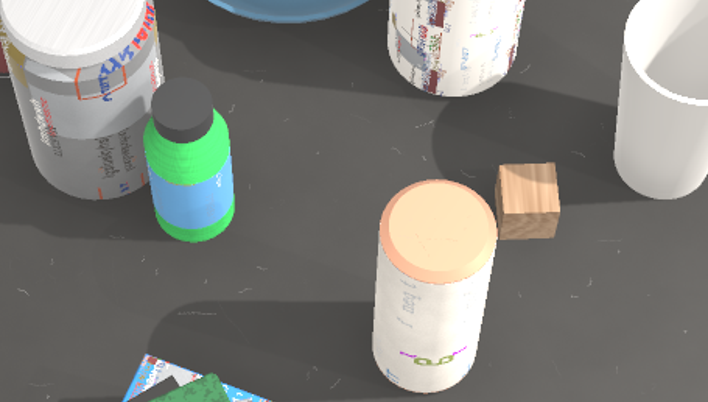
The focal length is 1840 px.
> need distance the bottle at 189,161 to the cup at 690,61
0.269 m
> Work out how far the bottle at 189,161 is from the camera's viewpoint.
0.907 m
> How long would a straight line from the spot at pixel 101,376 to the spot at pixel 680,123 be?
0.317 m
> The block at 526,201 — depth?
0.957 m
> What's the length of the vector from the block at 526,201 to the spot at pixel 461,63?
0.085 m
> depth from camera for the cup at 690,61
0.969 m
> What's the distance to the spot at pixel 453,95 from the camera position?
1.014 m
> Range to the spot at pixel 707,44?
0.954 m
